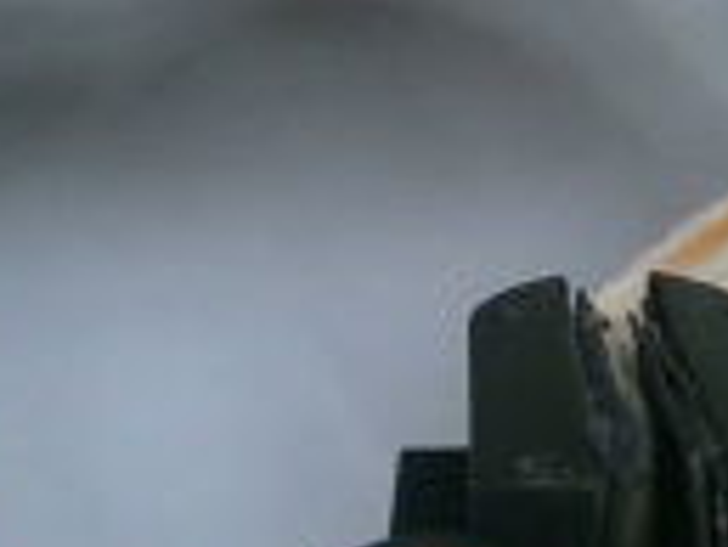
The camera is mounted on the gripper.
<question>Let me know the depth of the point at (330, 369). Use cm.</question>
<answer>About 17.4 centimetres</answer>
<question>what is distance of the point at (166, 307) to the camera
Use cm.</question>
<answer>About 18.5 centimetres</answer>
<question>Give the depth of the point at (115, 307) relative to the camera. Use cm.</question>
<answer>About 18.7 centimetres</answer>
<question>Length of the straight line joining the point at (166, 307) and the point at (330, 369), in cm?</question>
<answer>About 2.8 centimetres</answer>
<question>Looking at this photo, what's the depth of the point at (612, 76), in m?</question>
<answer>About 0.197 metres</answer>
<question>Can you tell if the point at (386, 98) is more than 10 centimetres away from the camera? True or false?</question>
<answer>True</answer>
